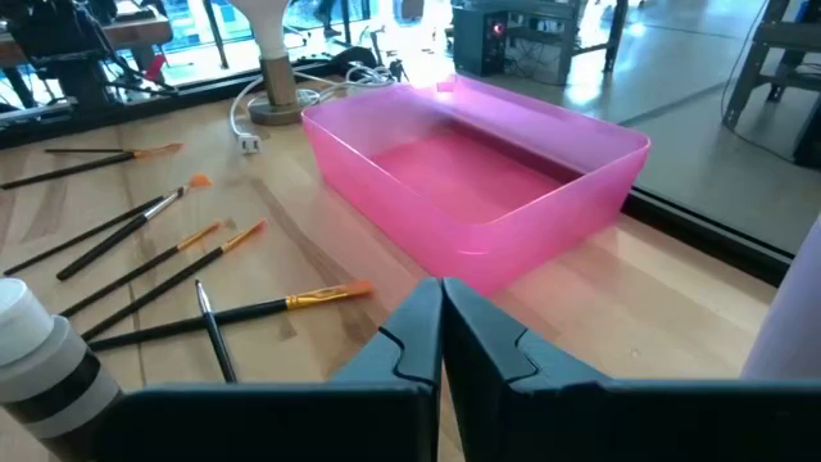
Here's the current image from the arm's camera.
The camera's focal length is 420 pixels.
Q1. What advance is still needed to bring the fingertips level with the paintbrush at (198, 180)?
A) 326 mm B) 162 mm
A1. A) 326 mm

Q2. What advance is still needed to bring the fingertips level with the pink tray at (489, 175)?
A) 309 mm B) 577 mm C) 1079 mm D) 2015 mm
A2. A) 309 mm

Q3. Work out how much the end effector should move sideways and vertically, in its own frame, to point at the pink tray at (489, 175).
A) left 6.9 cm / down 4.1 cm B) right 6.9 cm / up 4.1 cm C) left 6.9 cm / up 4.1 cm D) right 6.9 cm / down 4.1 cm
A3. D) right 6.9 cm / down 4.1 cm

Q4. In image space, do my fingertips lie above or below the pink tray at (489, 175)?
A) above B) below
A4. B) below

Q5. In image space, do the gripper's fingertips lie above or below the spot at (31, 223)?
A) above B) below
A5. B) below

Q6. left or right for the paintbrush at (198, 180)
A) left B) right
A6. A) left

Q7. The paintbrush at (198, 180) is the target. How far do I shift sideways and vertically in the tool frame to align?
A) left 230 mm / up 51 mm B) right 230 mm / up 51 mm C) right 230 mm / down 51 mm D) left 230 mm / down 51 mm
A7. D) left 230 mm / down 51 mm

